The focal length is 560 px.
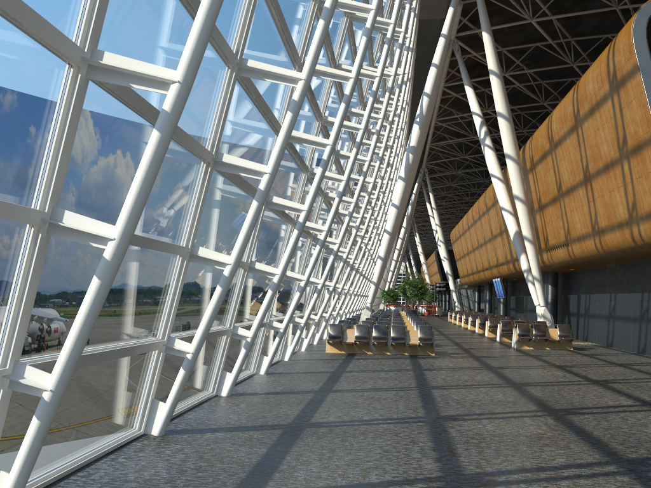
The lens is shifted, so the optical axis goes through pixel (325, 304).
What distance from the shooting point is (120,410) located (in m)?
6.05

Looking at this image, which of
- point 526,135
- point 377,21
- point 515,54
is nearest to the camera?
point 377,21

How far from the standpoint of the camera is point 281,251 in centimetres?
1172

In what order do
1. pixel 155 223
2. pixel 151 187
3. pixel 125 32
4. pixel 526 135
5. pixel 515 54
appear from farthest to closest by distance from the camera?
pixel 526 135 > pixel 515 54 > pixel 155 223 > pixel 125 32 > pixel 151 187

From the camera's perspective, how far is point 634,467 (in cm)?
561

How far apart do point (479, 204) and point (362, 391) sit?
90.0 feet

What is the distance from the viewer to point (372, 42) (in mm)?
15990

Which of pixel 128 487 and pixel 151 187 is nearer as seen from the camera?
pixel 151 187

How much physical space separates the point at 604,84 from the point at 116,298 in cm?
1382

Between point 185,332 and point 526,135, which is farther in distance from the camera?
point 526,135

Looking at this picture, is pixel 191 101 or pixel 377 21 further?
pixel 377 21

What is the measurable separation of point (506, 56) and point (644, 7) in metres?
25.8

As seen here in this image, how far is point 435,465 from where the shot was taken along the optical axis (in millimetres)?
5572

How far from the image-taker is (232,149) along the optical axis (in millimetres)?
7244

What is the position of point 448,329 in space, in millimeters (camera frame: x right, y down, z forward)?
(6927, 1388, 31563)

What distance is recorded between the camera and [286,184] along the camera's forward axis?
10555 mm

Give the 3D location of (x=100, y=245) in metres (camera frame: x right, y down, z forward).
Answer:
(-1.55, -0.41, 3.84)

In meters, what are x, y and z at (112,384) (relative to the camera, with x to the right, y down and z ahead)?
(-2.17, 0.81, 5.71)

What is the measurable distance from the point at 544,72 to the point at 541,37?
594 centimetres

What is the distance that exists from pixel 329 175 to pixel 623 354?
39.6 feet

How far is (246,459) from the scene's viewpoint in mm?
5671

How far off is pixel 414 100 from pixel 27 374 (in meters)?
34.4

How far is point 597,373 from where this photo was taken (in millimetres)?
13012
